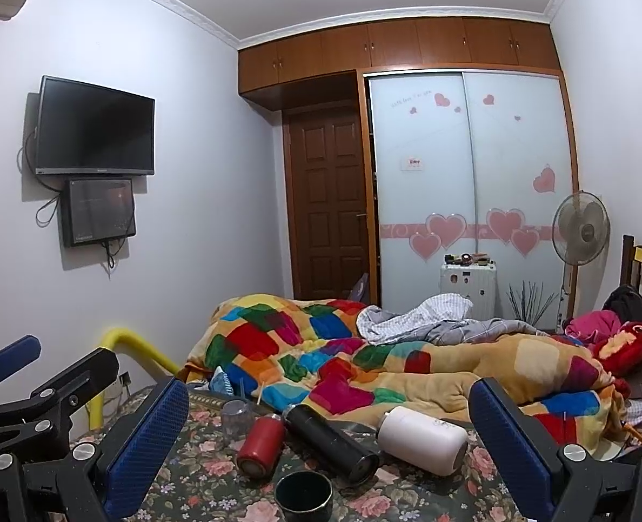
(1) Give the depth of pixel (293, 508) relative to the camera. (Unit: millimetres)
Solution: 361
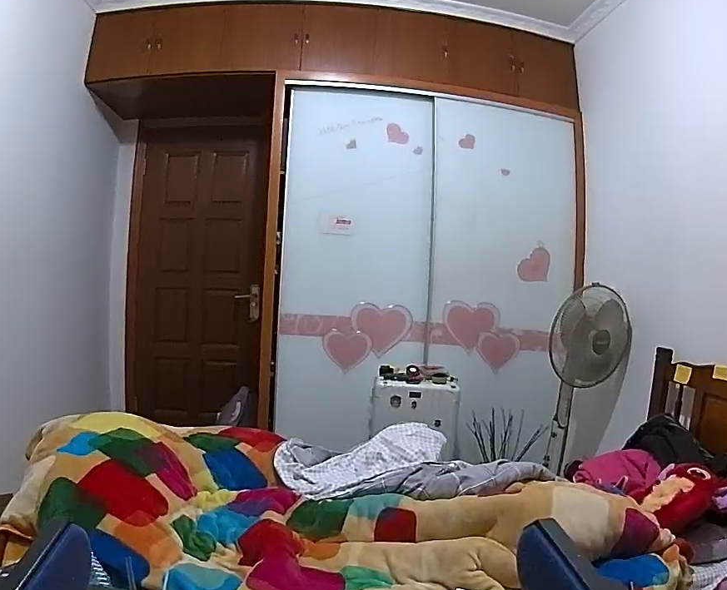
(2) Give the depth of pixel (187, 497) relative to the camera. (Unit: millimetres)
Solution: 977
